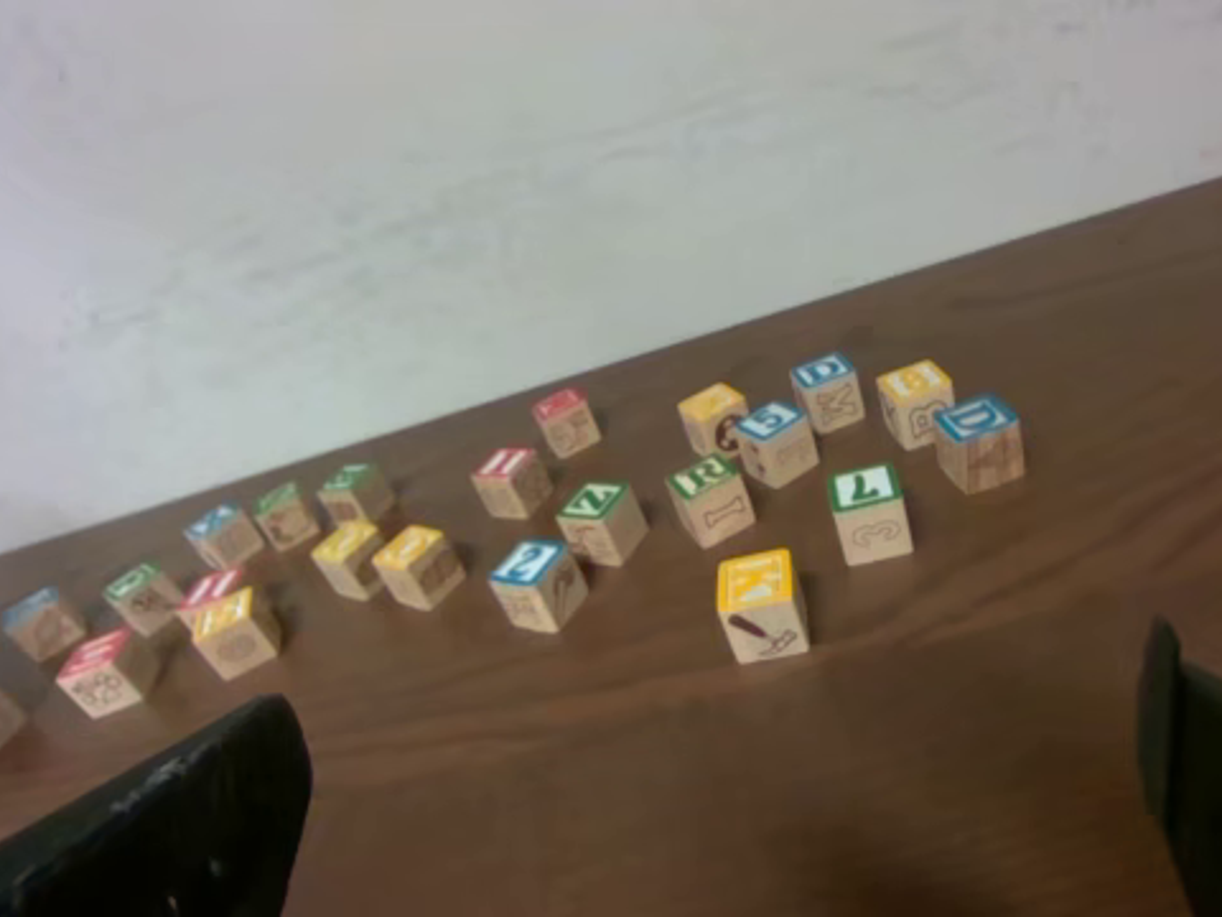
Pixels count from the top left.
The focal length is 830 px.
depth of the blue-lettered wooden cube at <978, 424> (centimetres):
37
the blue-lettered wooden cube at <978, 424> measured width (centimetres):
4
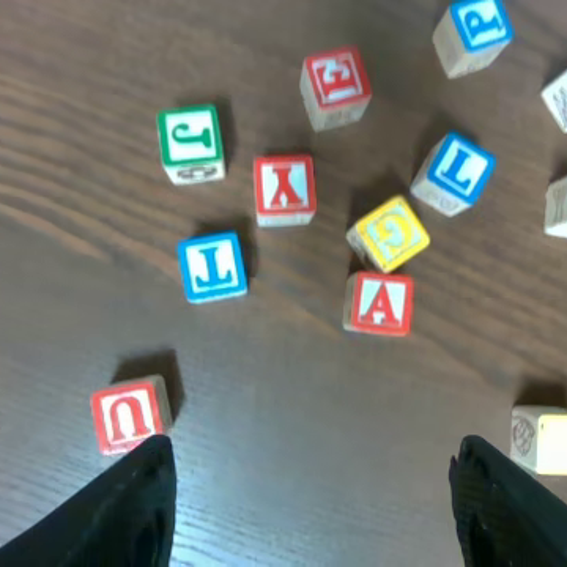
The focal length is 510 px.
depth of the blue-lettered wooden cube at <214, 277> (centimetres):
25
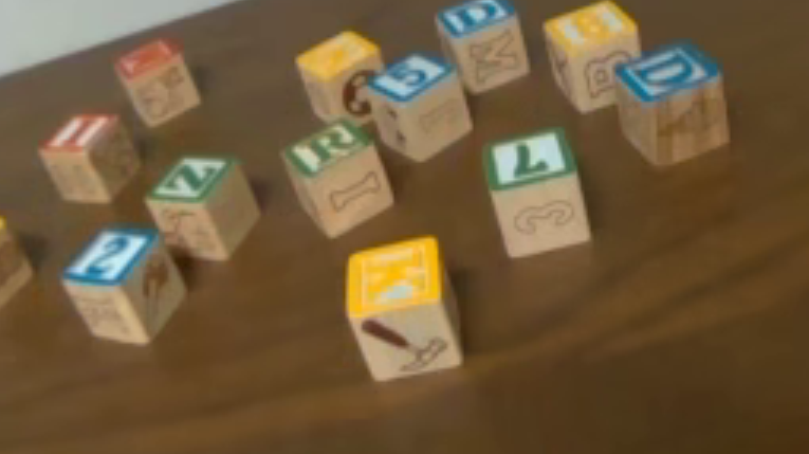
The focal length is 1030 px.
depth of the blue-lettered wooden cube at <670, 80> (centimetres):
37
